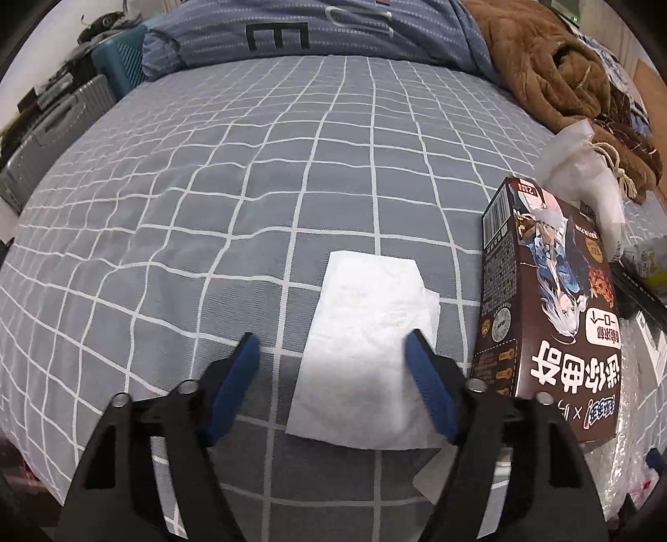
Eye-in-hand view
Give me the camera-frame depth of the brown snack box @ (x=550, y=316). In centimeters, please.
8.1 centimeters from the camera.
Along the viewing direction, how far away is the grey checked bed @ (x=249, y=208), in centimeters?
Around 16.5 centimeters.
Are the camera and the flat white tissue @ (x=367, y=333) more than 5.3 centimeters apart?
yes
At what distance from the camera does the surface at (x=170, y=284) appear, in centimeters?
About 13.3 centimeters from the camera.
